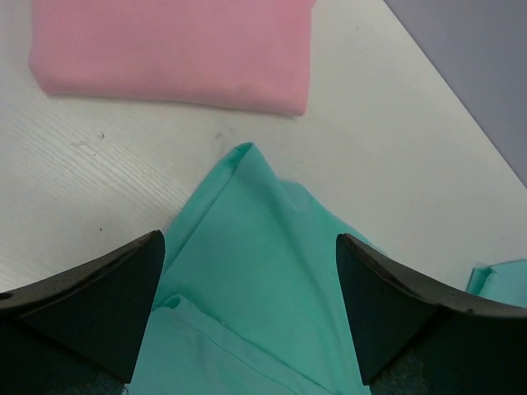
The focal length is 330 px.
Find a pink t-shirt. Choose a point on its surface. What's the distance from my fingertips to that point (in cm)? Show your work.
Where the fingertips would meet: at (250, 238), depth ≈ 14.9 cm
Pink t-shirt: at (174, 49), depth ≈ 23.3 cm
Forward = object depth − fingertip depth = 23.3 − 14.9 = 8.4 cm
Right of the fingertips ≈ -5.8 cm
Down from the fingertips ≈ -12.7 cm
Distance = √(forward² + right² + down²) = √(8.4² + (-5.8)² + (-12.7)²) = 16.3 cm
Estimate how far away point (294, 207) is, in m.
0.30
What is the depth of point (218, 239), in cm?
27.5
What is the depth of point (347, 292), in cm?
12.8
